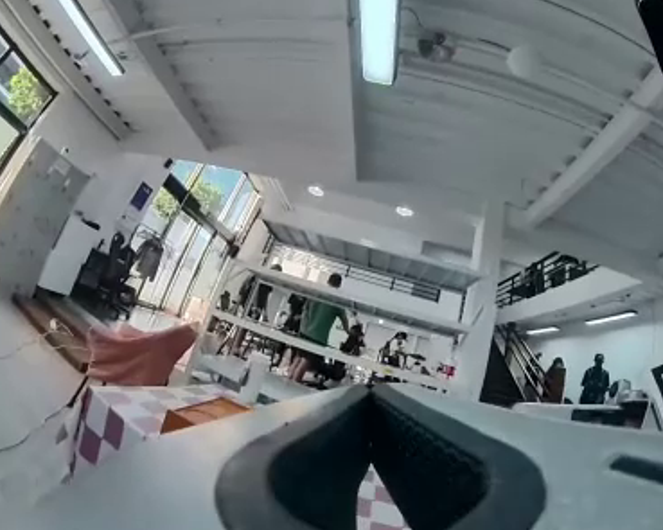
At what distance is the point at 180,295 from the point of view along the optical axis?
6.50 metres

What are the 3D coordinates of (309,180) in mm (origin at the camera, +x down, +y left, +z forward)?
(-961, 256, 3014)

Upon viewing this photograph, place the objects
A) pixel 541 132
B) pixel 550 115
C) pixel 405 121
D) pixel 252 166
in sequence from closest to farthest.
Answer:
1. pixel 550 115
2. pixel 541 132
3. pixel 405 121
4. pixel 252 166

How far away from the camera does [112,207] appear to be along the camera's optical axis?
3.90m

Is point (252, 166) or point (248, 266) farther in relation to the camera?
point (252, 166)

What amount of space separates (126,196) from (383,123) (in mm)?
4481

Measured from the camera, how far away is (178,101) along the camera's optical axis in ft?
8.16

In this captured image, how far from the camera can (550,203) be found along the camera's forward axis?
78.33 inches

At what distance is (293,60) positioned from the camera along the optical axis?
5.988ft

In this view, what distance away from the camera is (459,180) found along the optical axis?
2.52 m

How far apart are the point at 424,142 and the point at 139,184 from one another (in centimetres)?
480.6

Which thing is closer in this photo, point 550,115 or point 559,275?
point 550,115

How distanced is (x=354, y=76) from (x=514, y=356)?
628.8cm

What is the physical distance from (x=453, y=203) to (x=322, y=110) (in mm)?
1636

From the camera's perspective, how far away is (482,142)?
1.95 metres

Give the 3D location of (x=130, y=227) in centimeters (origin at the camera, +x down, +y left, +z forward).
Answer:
(-64.4, 365.9, 438.8)

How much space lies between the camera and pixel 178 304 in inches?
256.49

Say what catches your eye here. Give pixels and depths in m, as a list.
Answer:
- box (209, 414): 0.602 m
